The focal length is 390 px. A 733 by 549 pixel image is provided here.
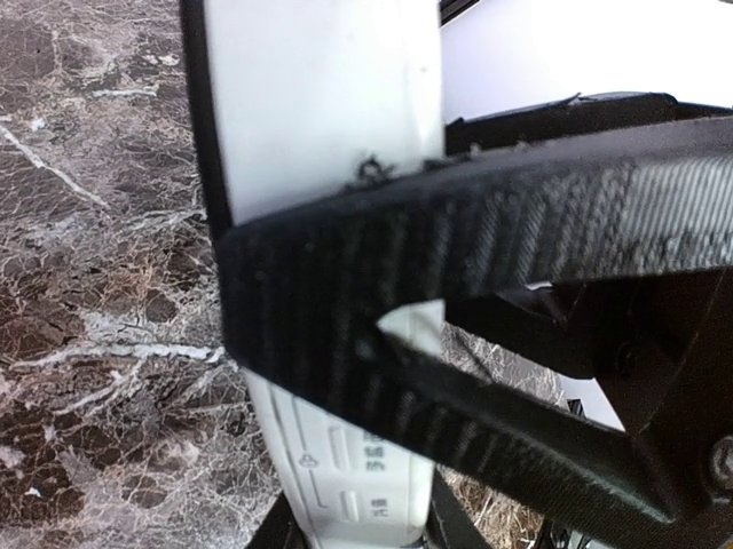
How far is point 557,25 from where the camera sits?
0.494 m

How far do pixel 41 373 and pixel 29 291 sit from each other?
35 millimetres

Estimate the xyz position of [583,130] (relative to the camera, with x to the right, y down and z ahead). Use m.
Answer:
(0.043, -0.028, 0.063)

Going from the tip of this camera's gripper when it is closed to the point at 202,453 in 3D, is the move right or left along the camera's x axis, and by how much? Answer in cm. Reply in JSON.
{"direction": "left", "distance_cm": 7.3}

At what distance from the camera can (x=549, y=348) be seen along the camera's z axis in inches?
3.15

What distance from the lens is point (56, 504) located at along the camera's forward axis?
0.334 feet

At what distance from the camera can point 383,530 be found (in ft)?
0.215

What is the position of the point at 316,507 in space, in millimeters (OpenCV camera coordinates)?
(-7, 41, 62)

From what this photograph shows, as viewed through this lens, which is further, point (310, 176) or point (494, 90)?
point (494, 90)

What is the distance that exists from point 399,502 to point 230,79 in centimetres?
6.7

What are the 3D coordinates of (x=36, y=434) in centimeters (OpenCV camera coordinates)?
(-12.4, 6.1, 10.8)

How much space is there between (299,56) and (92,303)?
0.162 m

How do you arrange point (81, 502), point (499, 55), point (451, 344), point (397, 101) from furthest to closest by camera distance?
point (499, 55)
point (451, 344)
point (81, 502)
point (397, 101)

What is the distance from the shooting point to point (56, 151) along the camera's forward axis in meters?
0.148

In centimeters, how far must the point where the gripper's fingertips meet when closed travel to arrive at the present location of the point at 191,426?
10.3

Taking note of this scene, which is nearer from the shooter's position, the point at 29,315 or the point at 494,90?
the point at 29,315

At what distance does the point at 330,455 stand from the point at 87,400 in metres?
0.131

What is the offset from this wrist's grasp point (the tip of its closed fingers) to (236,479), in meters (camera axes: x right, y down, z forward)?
(-0.059, 0.042, 0.070)

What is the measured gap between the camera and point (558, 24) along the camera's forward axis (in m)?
0.492

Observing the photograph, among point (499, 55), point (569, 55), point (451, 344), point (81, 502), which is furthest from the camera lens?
point (499, 55)

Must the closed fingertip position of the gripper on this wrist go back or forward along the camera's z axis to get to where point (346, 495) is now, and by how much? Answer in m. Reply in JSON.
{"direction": "back", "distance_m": 0.033}

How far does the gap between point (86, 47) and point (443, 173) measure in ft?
0.847

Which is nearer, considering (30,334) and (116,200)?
(30,334)

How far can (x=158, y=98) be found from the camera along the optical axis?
0.668ft

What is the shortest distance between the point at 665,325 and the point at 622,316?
0.039 ft

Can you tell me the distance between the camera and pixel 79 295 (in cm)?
14.1

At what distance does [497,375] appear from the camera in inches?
15.27
